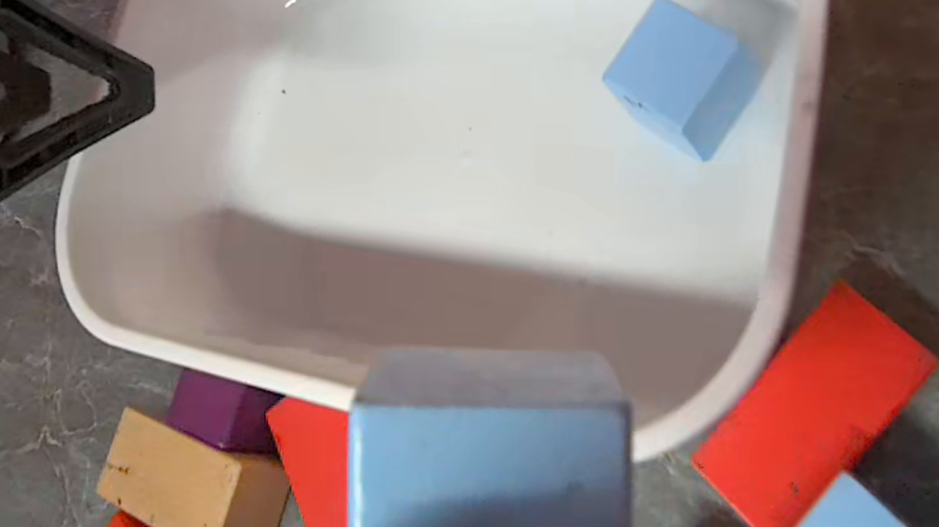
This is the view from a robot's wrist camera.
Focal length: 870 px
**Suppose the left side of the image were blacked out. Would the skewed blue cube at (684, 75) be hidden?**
No.

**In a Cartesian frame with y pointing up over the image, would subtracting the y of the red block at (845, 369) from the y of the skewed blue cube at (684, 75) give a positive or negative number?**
Positive.

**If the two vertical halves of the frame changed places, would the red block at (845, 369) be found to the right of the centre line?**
No.

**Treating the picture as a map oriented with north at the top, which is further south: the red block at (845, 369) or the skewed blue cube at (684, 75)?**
The red block.

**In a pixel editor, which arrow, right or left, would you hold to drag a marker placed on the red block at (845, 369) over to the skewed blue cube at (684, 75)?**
Left.

